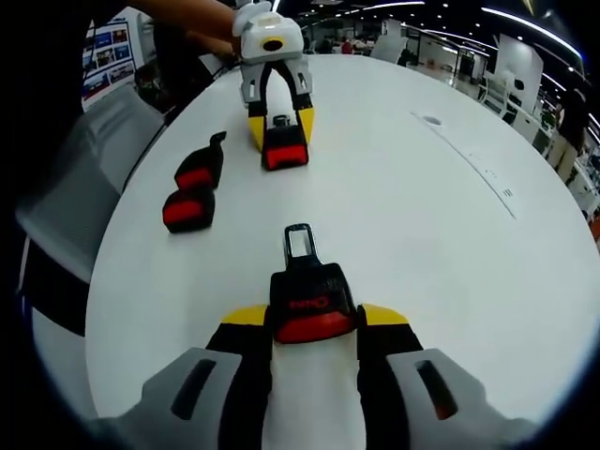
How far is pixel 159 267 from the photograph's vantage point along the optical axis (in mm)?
147

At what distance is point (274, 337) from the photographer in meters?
0.10

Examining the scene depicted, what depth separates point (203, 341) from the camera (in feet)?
0.36

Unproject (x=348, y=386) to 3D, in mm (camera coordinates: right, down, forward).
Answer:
(26, 105, 88)

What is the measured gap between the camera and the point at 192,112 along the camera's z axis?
441mm

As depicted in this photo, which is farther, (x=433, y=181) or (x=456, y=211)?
(x=433, y=181)

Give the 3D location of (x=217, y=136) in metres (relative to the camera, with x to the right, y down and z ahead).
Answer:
(-0.148, -0.139, 0.287)

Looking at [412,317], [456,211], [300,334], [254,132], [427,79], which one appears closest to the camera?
[300,334]

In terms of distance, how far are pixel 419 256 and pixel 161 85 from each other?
1494 millimetres

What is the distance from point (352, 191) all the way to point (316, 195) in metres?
0.04

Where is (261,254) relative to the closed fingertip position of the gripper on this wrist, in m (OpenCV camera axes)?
(-0.040, -0.034, 0.028)

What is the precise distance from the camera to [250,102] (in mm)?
216

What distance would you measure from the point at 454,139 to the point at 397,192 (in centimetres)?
23.1

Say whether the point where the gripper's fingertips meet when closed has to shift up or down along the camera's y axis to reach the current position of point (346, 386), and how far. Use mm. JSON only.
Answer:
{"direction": "down", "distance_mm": 43}

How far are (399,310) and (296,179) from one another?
159 millimetres

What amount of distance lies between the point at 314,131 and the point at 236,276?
0.23 meters

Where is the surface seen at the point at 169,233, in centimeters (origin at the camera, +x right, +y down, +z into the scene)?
(-14.5, 1.5, 17.2)

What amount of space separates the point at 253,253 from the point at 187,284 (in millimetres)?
65

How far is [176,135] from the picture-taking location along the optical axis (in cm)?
34.5

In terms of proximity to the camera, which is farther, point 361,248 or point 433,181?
point 433,181

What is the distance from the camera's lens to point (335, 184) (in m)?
0.20

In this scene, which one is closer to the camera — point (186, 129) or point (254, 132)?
point (254, 132)

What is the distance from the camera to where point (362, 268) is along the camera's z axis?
0.14m

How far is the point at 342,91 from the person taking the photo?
1.384 ft

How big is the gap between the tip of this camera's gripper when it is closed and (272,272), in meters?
0.04

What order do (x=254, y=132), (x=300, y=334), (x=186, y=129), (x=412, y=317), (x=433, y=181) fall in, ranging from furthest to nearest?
(x=186, y=129) → (x=254, y=132) → (x=433, y=181) → (x=412, y=317) → (x=300, y=334)

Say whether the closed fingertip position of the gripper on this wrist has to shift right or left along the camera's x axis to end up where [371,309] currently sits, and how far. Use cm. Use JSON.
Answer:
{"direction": "right", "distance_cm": 3.1}
